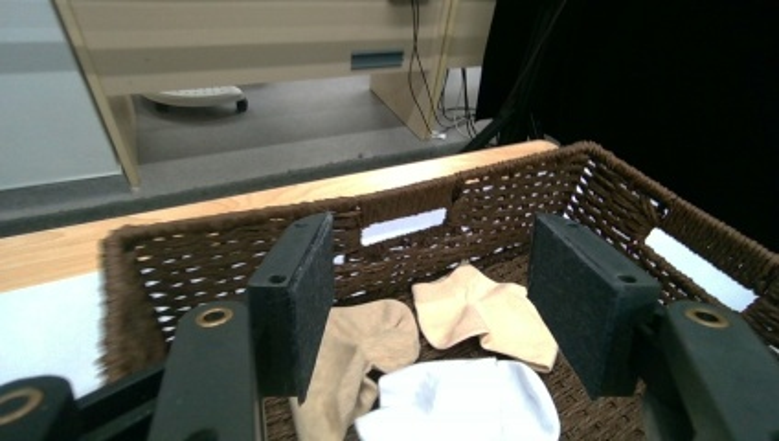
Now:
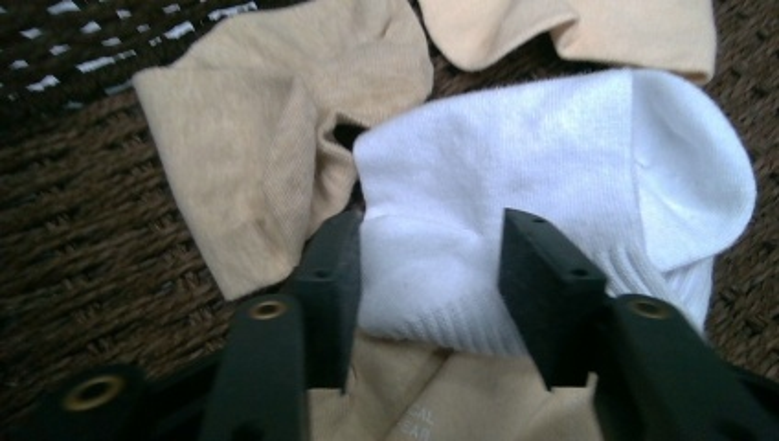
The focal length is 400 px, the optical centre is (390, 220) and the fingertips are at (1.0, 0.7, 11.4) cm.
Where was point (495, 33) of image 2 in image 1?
[451, 332]
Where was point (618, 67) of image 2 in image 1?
[507, 357]
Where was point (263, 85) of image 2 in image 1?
[340, 346]
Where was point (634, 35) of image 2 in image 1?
[517, 343]
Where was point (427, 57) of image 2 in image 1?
[417, 340]
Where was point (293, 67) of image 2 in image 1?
[352, 337]
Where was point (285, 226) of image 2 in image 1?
[342, 417]
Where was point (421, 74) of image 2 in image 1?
[413, 349]
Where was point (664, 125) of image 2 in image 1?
[526, 390]
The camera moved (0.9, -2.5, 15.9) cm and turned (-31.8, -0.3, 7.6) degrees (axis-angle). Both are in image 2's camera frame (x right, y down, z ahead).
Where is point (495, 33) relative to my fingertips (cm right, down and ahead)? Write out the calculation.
Match in image 1: (451, 332)
Lens distortion: small
Without the rotation = (451, 332) rotated by (31.8, 0.3, -7.6) degrees = (453, 95)
Shift in y = 95 - 33 = 62 px
Pixels from centre = 95 - 220 = -125 px
Depth = (focal length · move down - pixels from centre · move ahead) / shift = (400 · (-2.5) - (-125) · 15.9) / 62 = (-1000 - (-1987.5)) / 62 = 987.5 / 62 = 15.9 cm
Right of the camera = (x - centre x) · depth / focal length = (495 - 390) · 15.9 / 400 = 4.2 cm
Down from the camera = (y - centre y) · depth / focal length = (33 - 220) · 15.9 / 400 = -7.4 cm
Offset = (right, down, depth) - fingertips = (4.2, -7.4, 15.9) - (1.0, 0.7, 11.4) = (3.2, -8.1, 4.5) cm
If I closed now, would that point be between the fingertips? no
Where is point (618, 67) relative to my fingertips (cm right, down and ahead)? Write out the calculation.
Match in image 1: (507, 357)
Lens distortion: small
Without the rotation = (507, 357) rotated by (31.8, 0.3, -7.6) degrees = (509, 112)
Shift in x = 509 - 618 = -109 px
Pixels from centre = 509 - 390 = 119 px
Depth = (focal length · move right - pixels from centre · move ahead) / shift = (400 · 0.9 - 119 · 15.9) / (-109) = (360 - 1892.1) / (-109) = -1532.1 / (-109) = 14.1 cm
Right of the camera = (x - centre x) · depth / focal length = (618 - 390) · 14.1 / 400 = 8.0 cm
Down from the camera = (y - centre y) · depth / focal length = (67 - 220) · 14.1 / 400 = -5.4 cm
Offset = (right, down, depth) - fingertips = (8.0, -5.4, 14.1) - (1.0, 0.7, 11.4) = (7.0, -6.1, 2.7) cm
If I closed now, would that point be between the fingertips? no
